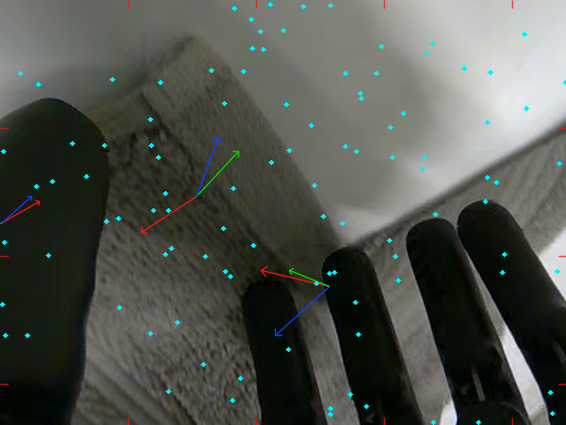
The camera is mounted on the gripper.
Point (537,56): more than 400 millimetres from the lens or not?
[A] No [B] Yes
A
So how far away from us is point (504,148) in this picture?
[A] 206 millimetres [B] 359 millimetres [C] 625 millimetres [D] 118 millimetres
A
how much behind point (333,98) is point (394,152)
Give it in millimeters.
25 millimetres.
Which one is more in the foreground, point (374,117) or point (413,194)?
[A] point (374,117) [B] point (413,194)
A
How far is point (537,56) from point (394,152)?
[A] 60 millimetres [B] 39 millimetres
A
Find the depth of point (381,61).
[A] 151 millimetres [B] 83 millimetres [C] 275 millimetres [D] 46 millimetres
A
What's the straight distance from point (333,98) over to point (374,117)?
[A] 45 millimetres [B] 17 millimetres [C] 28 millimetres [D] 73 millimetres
B
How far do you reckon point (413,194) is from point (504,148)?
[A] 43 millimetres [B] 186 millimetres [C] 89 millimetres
A
